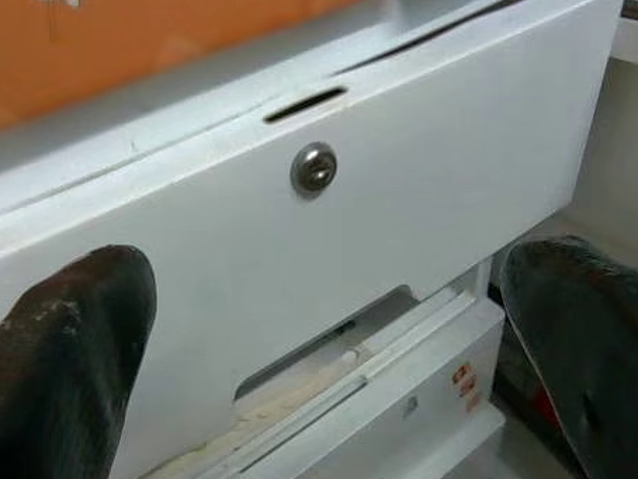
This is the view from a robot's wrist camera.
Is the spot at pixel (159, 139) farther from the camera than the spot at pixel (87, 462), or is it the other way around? The spot at pixel (159, 139)
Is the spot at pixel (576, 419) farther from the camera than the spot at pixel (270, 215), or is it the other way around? The spot at pixel (270, 215)
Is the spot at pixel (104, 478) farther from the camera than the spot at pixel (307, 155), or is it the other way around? The spot at pixel (307, 155)
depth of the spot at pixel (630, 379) Around 68 mm
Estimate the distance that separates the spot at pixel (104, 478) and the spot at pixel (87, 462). Around 11 mm
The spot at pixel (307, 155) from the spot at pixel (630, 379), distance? Around 153 mm
